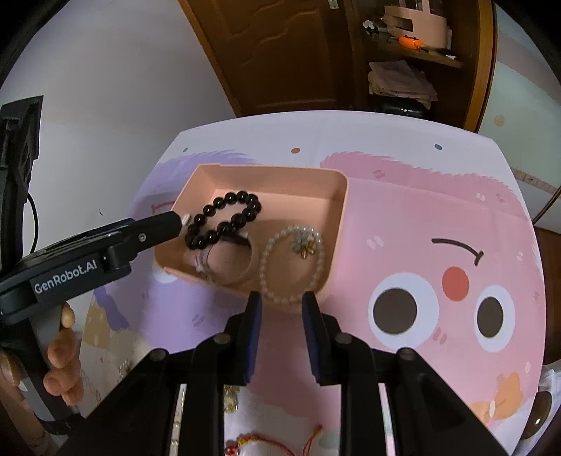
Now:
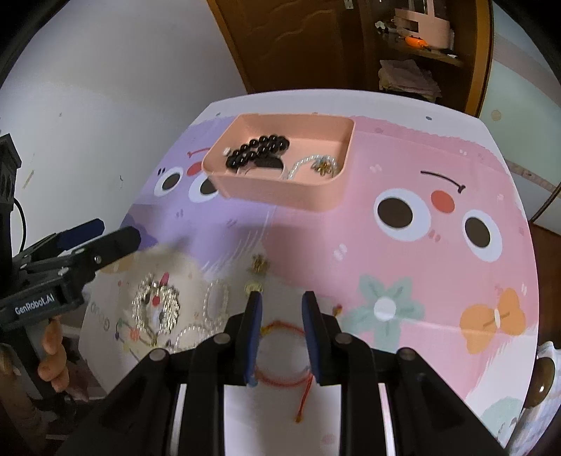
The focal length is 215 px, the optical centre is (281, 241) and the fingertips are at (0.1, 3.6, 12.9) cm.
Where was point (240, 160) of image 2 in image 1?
[198, 242]
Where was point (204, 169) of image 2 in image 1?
[156, 259]
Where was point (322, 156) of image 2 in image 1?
[303, 230]
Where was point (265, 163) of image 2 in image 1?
[229, 243]
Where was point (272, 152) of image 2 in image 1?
[238, 227]
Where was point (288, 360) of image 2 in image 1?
out of view
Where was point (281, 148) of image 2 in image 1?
[250, 219]
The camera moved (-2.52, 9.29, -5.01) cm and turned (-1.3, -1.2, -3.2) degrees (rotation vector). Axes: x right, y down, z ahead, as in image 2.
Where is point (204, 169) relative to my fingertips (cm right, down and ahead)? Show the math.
Same point in image 1: (156, 259)
Lens distortion: too large to triangulate
Depth ~ 24.3 cm
Right of the camera ~ -9.4 cm
Down from the camera ~ -8.9 cm
Offset = (right, down, depth) - fingertips = (-9.4, -8.9, 24.3) - (0.1, 3.6, 12.9) = (-9.5, -12.5, 11.4) cm
Between the fingers? no
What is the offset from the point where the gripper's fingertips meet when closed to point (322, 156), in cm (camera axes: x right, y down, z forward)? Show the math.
Same point in image 1: (303, 230)
Lens distortion: too large to triangulate
Depth ~ 25.7 cm
Right of the camera ~ 5.3 cm
Down from the camera ~ -10.9 cm
Offset = (right, down, depth) - fingertips = (5.3, -10.9, 25.7) - (0.1, 3.6, 12.9) = (5.2, -14.5, 12.8) cm
Between the fingers? no
